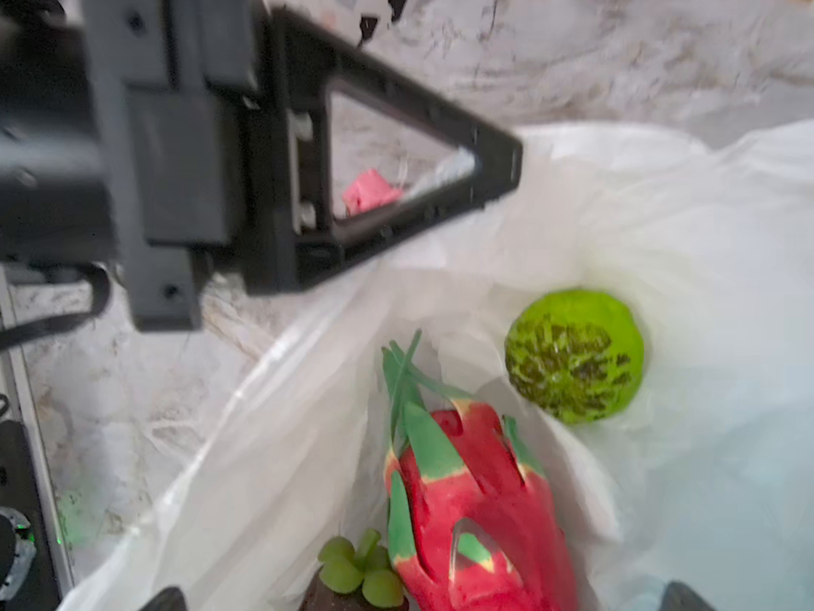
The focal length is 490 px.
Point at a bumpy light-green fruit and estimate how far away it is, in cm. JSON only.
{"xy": [573, 349], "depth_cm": 26.6}
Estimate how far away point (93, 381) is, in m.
0.397
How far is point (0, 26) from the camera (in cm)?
11.0
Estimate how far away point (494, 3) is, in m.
0.489
